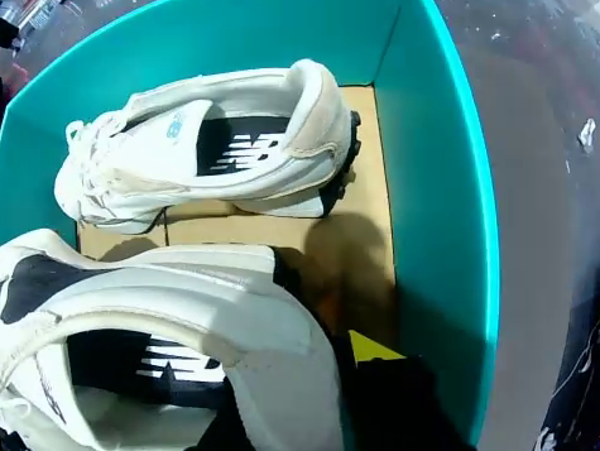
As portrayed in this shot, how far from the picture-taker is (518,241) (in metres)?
0.222

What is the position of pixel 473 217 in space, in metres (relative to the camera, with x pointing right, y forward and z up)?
(0.074, 0.098, 0.004)

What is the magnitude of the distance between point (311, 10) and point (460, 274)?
0.593 ft

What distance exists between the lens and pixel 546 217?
0.724ft

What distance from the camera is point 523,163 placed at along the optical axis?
22.5 centimetres

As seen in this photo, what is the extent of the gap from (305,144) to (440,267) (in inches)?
3.89

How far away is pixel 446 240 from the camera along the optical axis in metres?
0.126

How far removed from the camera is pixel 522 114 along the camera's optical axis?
0.227 meters

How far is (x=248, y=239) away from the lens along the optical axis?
231 millimetres

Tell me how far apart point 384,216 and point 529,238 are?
0.612 ft

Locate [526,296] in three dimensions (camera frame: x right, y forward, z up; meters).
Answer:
(0.257, 0.219, -0.080)

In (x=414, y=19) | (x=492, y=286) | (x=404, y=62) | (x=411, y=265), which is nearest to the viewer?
(x=492, y=286)

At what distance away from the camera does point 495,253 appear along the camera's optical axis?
0.089 m

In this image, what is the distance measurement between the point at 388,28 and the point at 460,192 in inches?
5.29

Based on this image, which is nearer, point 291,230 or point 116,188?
point 116,188

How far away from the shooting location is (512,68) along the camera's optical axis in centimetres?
22.9

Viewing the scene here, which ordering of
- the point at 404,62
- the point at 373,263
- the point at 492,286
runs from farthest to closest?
the point at 373,263 > the point at 404,62 > the point at 492,286

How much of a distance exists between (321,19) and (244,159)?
115 millimetres

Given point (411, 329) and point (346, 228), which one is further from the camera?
point (346, 228)

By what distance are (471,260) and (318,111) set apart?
95mm

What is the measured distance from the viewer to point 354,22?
143 millimetres

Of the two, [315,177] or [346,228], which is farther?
[346,228]

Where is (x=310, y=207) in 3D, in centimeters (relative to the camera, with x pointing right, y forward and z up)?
(0.8, 20.7, 1.4)
